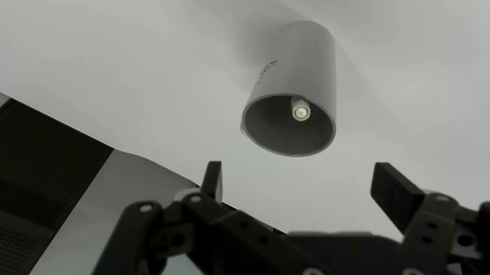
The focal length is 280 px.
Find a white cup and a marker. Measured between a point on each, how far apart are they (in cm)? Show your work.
White cup: pixel (306, 68), depth ~ 24.2 cm
Marker: pixel (301, 111), depth ~ 21.4 cm
Gap across the image ~ 4.1 cm
Depth gap = 24.2 - 21.4 = 2.8 cm
Distance = sqrt(gap across the image**2 + depth gap**2) = sqrt(4.1**2 + 2.8**2) = 5.0 cm
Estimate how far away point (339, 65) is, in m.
0.34
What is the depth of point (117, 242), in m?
0.09
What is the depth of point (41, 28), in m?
0.41
